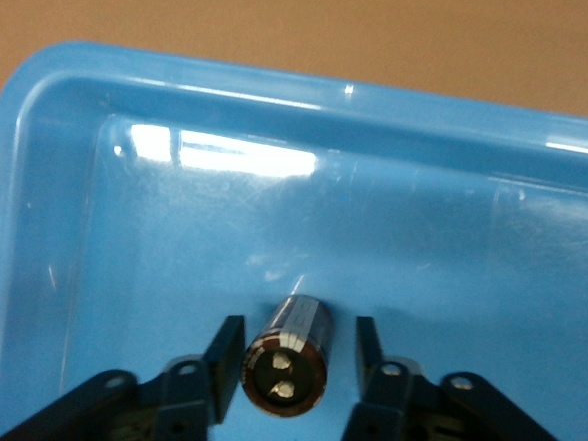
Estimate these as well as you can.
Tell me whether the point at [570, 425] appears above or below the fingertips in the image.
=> Below.
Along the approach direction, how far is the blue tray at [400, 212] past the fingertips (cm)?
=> ~1.4 centimeters.
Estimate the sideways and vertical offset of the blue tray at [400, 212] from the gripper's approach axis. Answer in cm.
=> Right 4.5 centimeters, then up 5.8 centimeters.
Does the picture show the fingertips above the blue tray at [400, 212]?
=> No.
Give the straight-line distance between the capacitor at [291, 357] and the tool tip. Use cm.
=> ~3.9 centimeters.
